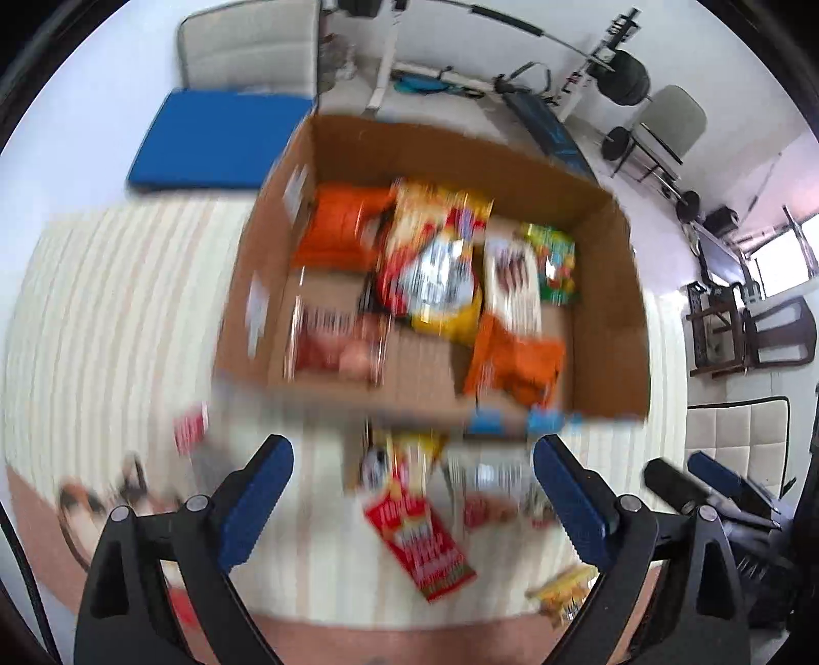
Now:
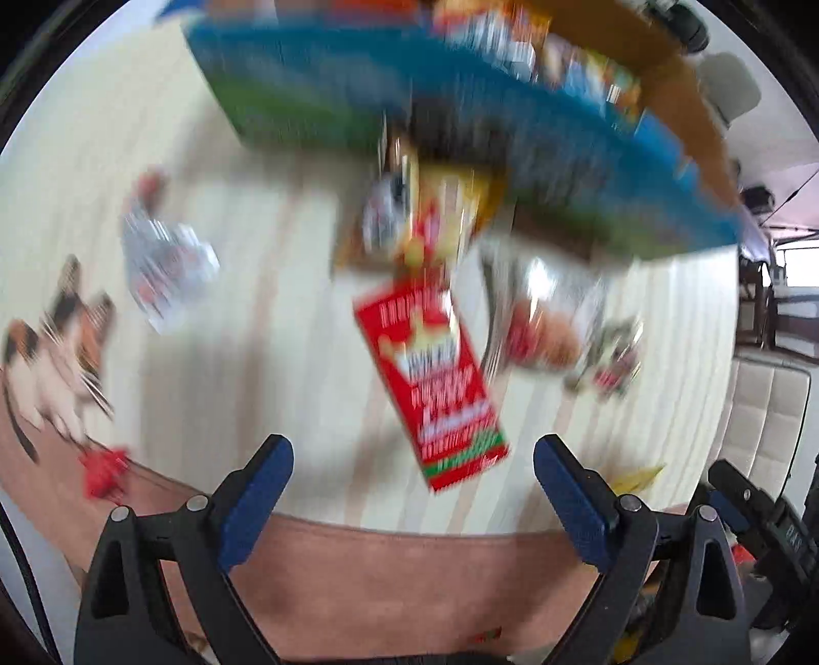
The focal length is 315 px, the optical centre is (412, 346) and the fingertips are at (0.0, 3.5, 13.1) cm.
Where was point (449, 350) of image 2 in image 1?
[425, 527]
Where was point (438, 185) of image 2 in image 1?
[405, 447]
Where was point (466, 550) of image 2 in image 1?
[459, 632]
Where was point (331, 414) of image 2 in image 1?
[359, 570]
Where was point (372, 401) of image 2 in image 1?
[383, 561]
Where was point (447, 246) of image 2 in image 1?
[415, 485]
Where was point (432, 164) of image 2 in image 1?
[400, 433]
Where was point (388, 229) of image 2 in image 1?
[378, 480]
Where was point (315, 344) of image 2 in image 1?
[341, 535]
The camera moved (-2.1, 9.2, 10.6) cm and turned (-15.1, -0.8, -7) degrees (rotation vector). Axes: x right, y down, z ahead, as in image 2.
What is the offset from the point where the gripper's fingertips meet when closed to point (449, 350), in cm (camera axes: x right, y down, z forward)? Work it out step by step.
Match in image 1: (425, 527)
Lens distortion: too large to triangulate
Depth by eye ≈ 18.0 cm
Right of the camera = (x − centre x) × depth / focal length = (449 − 412) × 18.0 / 315 = 2.1 cm
Down from the camera = (y − centre y) × depth / focal length = (350 − 346) × 18.0 / 315 = 0.2 cm
Offset = (right, down, depth) − fingertips = (2.1, 0.2, 18.0) − (0.0, 3.5, 13.1) = (2.1, -3.3, 4.9) cm
Between the fingers? no
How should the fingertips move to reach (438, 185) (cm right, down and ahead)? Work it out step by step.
Match in image 1: (405, 447)
Lens distortion: too large to triangulate
Depth by eye ≈ 13.8 cm
Right of the camera ≈ 1.3 cm
Down from the camera ≈ -7.7 cm
Offset = (right, down, depth) − fingertips = (1.3, -7.7, 13.8) − (0.0, 3.5, 13.1) = (1.3, -11.2, 0.7) cm
Between the fingers? no
